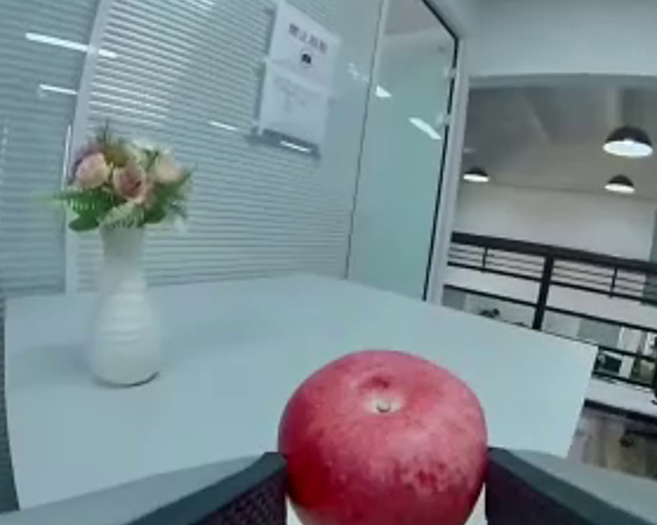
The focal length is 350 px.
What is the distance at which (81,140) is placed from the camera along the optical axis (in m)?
0.803

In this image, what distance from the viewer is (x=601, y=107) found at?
11.528ft

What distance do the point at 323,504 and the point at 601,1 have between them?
118.98 inches

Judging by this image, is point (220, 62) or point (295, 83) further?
point (295, 83)

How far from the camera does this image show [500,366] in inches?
23.26

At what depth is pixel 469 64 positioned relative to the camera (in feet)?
7.559

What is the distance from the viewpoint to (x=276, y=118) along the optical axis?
3.999 feet

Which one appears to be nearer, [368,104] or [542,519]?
[542,519]

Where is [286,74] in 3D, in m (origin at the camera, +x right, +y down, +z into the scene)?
(-0.165, -0.665, 1.201)

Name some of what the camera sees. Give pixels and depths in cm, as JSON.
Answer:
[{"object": "apple", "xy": [385, 457], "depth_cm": 8.1}]

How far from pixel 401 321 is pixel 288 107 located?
86.8 centimetres

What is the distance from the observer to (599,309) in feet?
6.998

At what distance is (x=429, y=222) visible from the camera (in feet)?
7.824

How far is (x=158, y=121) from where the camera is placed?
943 mm

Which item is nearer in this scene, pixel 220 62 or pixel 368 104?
pixel 220 62

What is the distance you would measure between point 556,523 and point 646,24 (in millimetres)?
2895

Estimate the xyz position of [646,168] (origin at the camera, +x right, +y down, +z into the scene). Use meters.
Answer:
(4.089, -1.322, 3.462)

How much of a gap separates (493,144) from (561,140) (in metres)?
0.967
